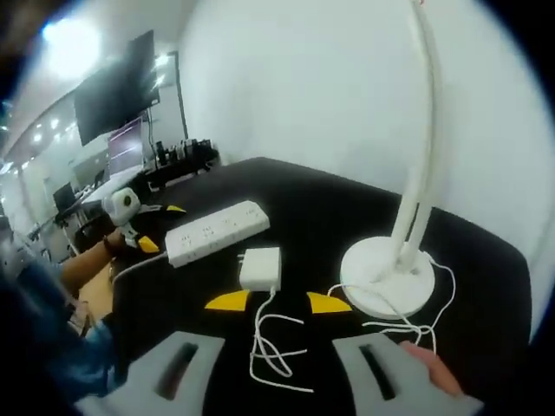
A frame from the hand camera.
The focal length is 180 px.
### how far away is pixel (357, 123) from the camera in this shot
No need to be exact.
45 cm

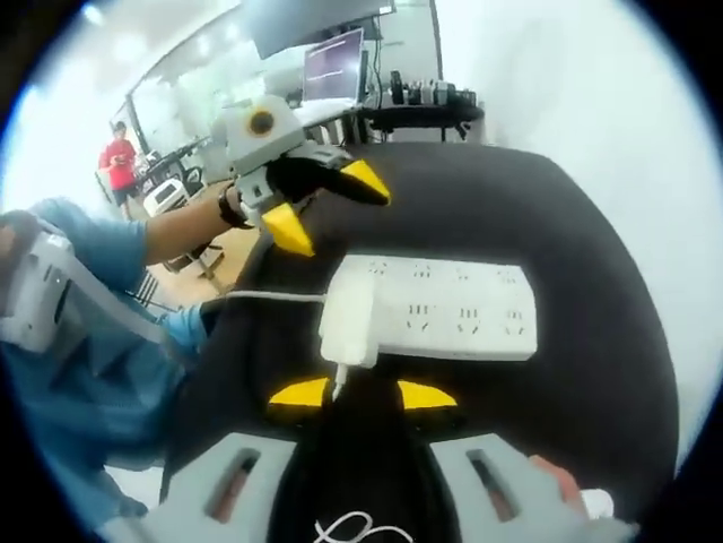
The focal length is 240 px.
### how far away is pixel (432, 108) from the camera in this shot
No need to be exact.
99 cm

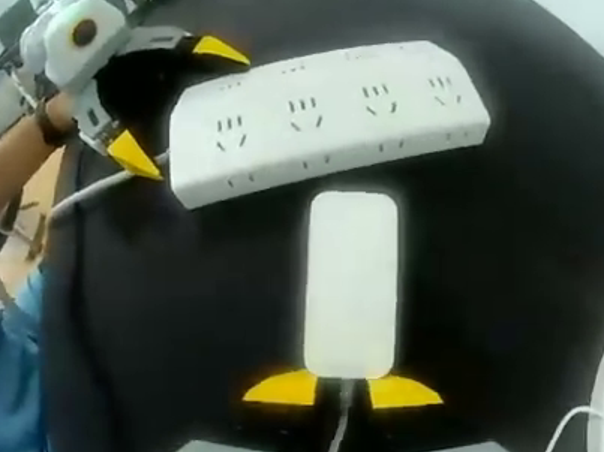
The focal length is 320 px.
### how far away is pixel (555, 39) from the camera in this shot
No need to be exact.
25 cm

